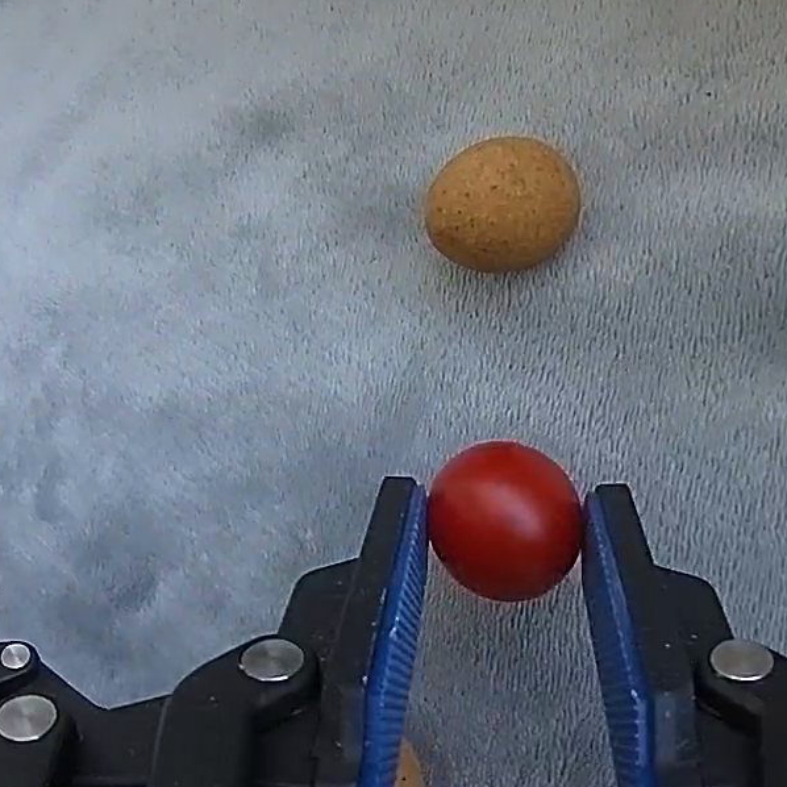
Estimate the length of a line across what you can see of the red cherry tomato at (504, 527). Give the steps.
Physical size: about 2.5 cm
Endpoints: (504, 441), (504, 602)
Size in the image = 602 - 441 = 161 px
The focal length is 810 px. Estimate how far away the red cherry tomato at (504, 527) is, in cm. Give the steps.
Distance from the camera = focal length * physical size / size in the image = 810 * 2.5 / 161 = 12.6 cm
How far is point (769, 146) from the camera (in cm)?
15.2
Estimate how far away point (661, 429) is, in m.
0.148
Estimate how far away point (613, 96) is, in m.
0.167
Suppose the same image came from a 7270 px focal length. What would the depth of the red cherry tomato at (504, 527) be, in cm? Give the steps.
Distance from the camera = focal length * physical size / size in the image = 7270 * 2.5 / 161 = 112.9 cm
